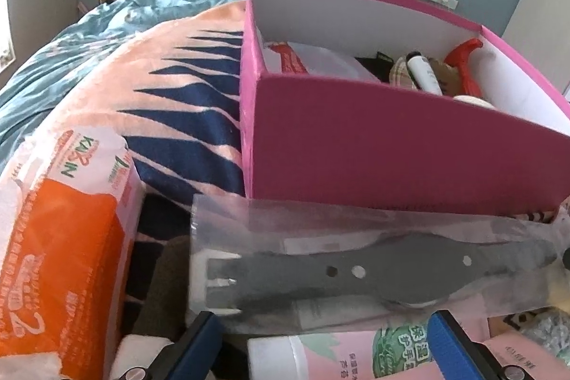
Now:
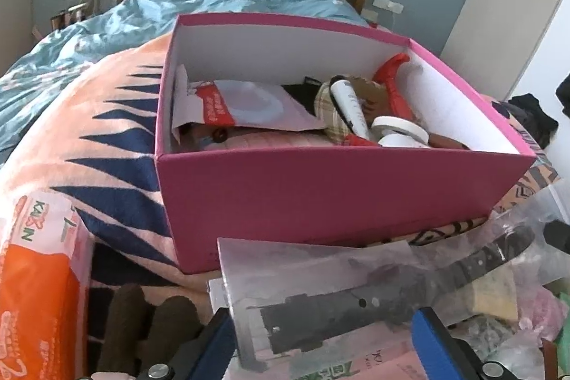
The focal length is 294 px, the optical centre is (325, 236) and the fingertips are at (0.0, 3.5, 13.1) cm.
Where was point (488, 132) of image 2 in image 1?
[561, 124]
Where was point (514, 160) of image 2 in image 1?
out of view
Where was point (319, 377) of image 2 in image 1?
[403, 360]
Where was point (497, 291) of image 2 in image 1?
[567, 286]
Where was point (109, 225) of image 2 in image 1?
[164, 175]
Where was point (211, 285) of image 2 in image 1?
[287, 244]
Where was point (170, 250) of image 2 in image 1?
[234, 206]
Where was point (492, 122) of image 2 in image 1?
[565, 114]
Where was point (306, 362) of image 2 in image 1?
[389, 342]
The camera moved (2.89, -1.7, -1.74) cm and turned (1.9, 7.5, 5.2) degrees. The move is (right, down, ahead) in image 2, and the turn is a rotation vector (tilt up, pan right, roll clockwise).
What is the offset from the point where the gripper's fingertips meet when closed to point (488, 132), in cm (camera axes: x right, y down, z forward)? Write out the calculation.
Same point in image 1: (561, 124)
Lens distortion: too large to triangulate
Depth by eye ≈ 25.8 cm
Right of the camera ≈ 16.9 cm
Down from the camera ≈ -10.8 cm
Offset = (right, down, depth) - fingertips = (16.9, -10.8, 25.8) - (0.0, 3.5, 13.1) = (16.9, -14.3, 12.7) cm
Between the fingers? no
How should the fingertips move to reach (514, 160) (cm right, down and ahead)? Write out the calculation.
Same point in image 1: out of view, so can't triangulate
Depth by eye ≈ 20.0 cm
Right of the camera ≈ 15.5 cm
Down from the camera ≈ -6.3 cm
Offset = (right, down, depth) - fingertips = (15.5, -6.3, 20.0) - (0.0, 3.5, 13.1) = (15.5, -9.8, 6.9) cm
Between the fingers? no
